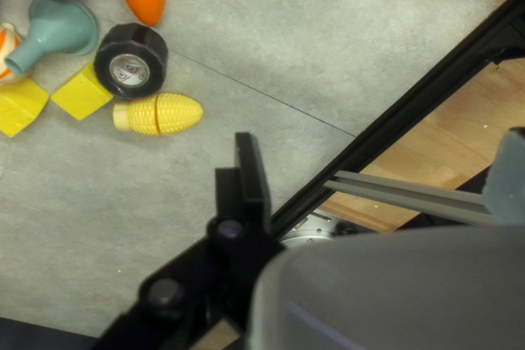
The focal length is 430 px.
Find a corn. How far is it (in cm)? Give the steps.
Pixel: (161, 114)
Endpoints: (112, 115), (203, 112)
Size in pixels = √((203 − 112)² + (115 − 112)²) = 91 px
Physical size ≈ 8.1 cm
Distance from the camera = focal length × physical size / size in pixels = 430 × 8.1 / 91 = 38.3 cm
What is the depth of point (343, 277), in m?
0.074
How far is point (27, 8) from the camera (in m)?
0.336
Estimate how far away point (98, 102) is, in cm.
35.8
